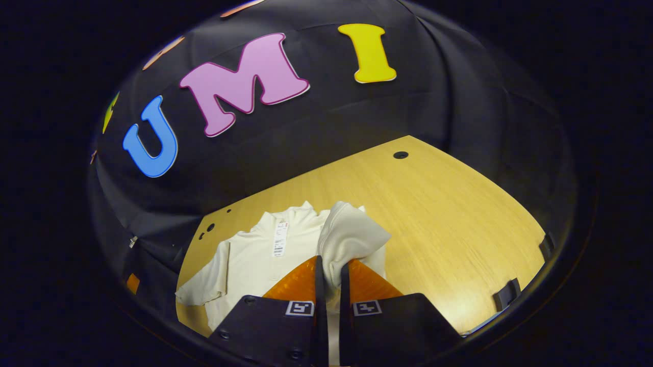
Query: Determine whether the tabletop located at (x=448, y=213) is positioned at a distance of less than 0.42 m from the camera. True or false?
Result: True
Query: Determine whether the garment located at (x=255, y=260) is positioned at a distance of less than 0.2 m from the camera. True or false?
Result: False
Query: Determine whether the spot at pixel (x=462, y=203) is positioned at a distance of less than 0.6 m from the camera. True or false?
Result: True
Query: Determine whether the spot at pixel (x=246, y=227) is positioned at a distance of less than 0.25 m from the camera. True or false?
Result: False
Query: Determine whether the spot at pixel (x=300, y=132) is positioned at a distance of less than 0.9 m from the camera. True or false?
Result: True
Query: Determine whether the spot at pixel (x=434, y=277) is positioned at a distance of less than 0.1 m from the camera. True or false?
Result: False
